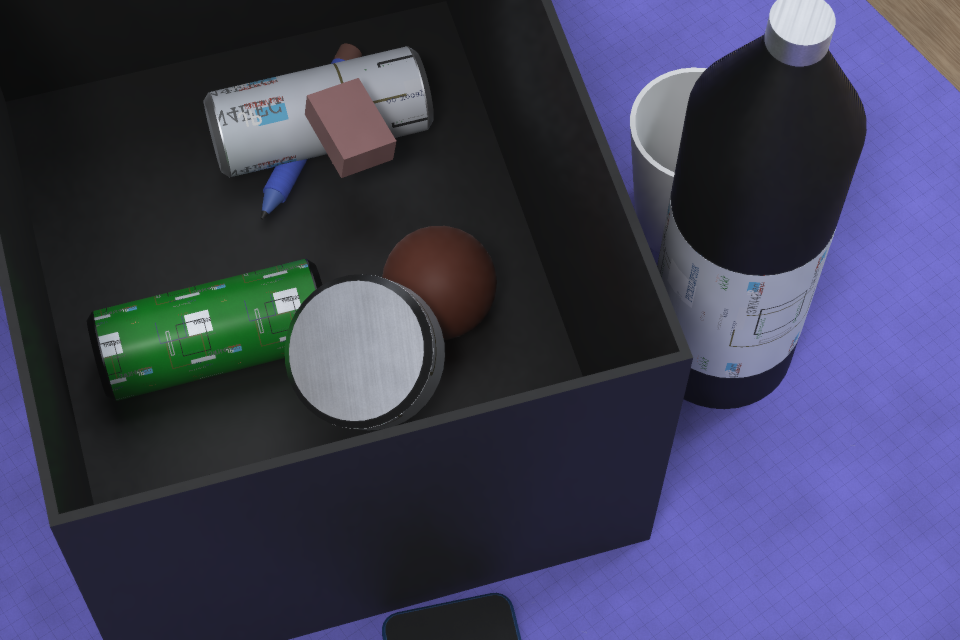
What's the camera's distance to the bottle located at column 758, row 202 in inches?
36
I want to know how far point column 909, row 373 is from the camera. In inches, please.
45
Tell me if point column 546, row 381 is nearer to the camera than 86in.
Yes
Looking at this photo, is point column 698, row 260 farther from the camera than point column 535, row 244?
No
